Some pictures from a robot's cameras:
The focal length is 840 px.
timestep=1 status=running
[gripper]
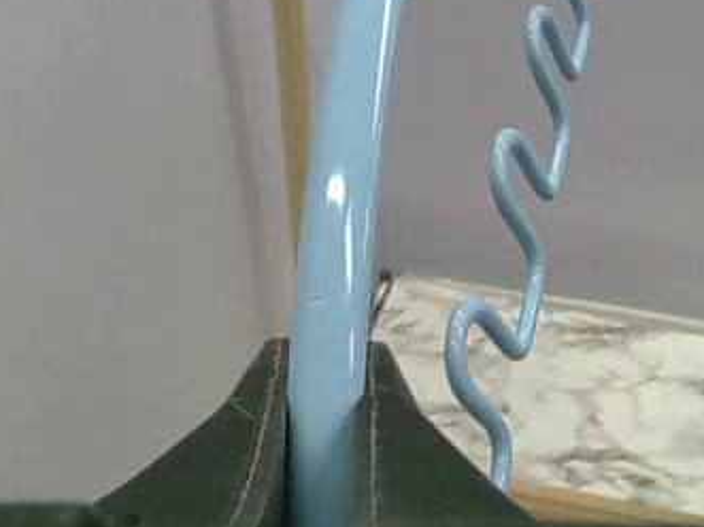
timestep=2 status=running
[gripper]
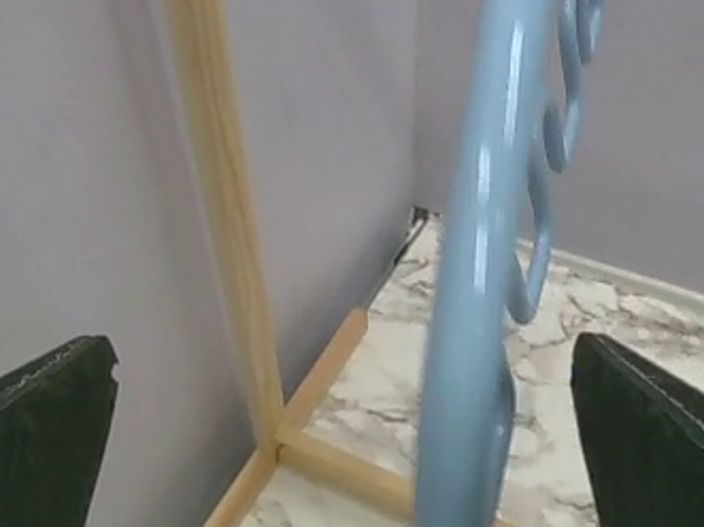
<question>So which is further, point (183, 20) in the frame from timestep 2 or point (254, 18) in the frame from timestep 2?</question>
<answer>point (254, 18) in the frame from timestep 2</answer>
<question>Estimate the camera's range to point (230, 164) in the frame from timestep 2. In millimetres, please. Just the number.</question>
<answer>418</answer>
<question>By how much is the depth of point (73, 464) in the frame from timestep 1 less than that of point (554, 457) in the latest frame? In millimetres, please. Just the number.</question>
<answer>166</answer>
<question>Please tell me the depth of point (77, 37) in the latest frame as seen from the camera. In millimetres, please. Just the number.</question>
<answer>342</answer>
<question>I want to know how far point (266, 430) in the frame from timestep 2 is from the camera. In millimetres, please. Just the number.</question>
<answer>575</answer>
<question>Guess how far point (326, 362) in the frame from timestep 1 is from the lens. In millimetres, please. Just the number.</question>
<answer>109</answer>
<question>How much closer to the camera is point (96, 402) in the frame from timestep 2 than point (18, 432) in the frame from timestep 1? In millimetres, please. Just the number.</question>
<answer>247</answer>
